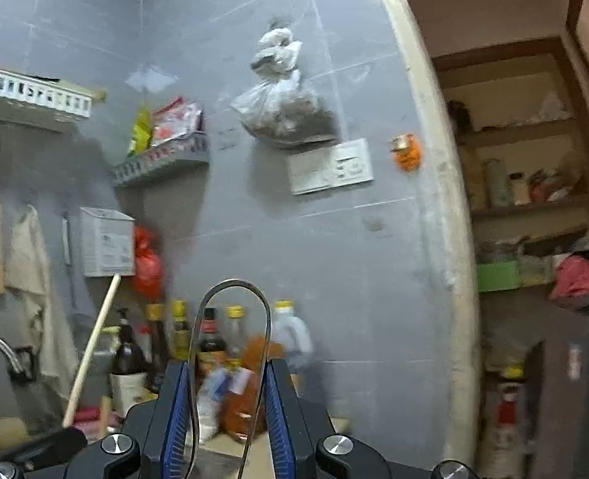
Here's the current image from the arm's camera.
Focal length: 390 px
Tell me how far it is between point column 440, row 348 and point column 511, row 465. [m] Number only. 1.12
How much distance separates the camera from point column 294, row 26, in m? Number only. 0.81
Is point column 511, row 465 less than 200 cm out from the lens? Yes
